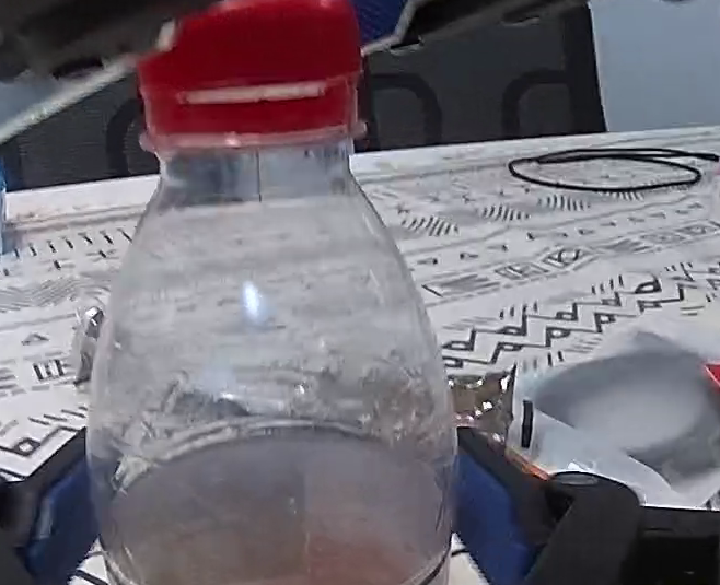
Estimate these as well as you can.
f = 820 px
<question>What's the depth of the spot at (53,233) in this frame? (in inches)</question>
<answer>26 in from the camera.</answer>
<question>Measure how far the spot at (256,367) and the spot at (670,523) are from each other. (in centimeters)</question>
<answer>About 6 cm apart.</answer>
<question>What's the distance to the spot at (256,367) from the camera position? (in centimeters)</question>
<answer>Roughly 10 cm from the viewpoint.</answer>
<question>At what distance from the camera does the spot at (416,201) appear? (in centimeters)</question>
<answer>Maybe 73 cm.</answer>
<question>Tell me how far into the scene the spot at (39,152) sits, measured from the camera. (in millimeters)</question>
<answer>The depth is 927 mm.</answer>
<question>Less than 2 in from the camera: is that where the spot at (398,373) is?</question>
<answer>No.</answer>
